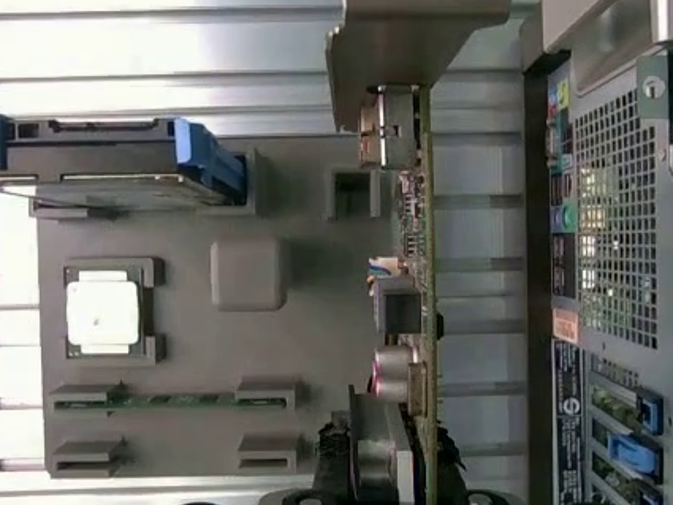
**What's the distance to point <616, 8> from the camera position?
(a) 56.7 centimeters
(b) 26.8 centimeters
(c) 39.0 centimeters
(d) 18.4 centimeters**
(b) 26.8 centimeters

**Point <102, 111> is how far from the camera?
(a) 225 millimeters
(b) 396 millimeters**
(b) 396 millimeters

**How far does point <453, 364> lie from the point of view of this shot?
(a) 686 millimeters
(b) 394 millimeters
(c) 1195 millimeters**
(b) 394 millimeters

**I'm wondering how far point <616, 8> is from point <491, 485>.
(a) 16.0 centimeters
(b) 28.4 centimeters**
(b) 28.4 centimeters

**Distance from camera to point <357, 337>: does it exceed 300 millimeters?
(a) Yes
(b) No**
(a) Yes

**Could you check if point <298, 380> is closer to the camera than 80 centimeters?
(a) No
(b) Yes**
(b) Yes

